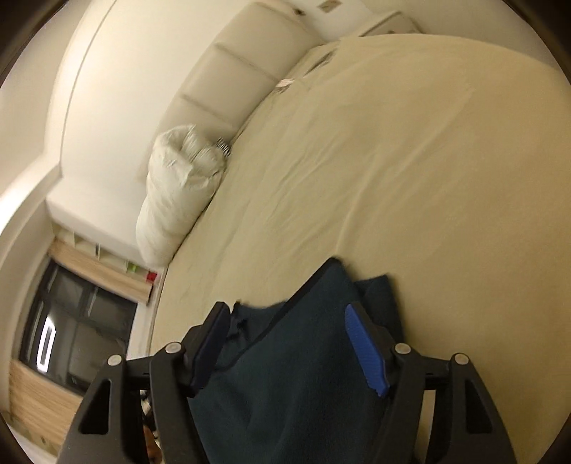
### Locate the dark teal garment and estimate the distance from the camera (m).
(296, 364), 0.173 metres

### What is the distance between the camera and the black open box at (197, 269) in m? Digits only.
not in frame

